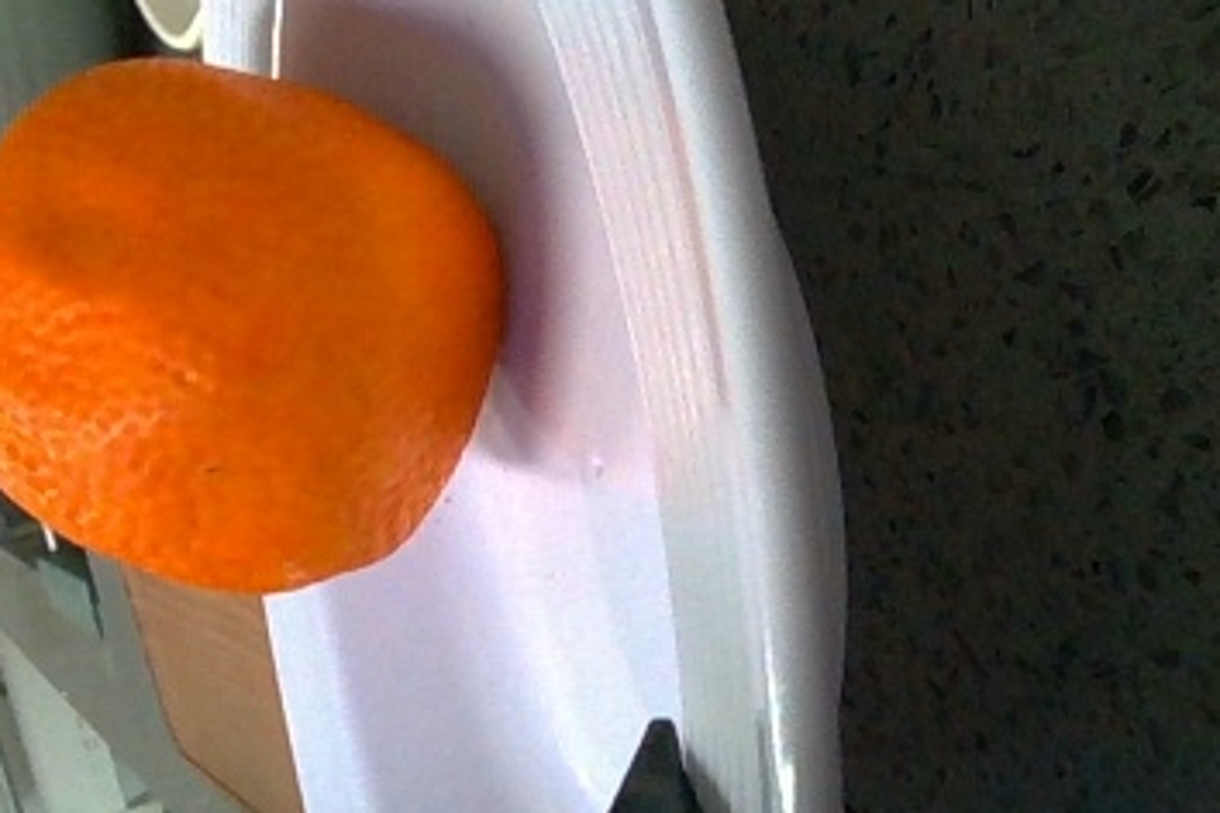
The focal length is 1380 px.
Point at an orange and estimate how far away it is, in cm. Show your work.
Position in the image: (222, 294)
Edges: (134, 562), (292, 88)
Apparent size = sqrt((292 - 134)**2 + (562 - 88)**2) = 500 px
Actual size ~ 5.8 cm
Distance from the camera = focal length * actual size / apparent size = 1380 * 5.8 / 500 = 16.0 cm
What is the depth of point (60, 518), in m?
0.156
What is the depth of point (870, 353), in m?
0.143
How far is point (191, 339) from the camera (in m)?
0.145
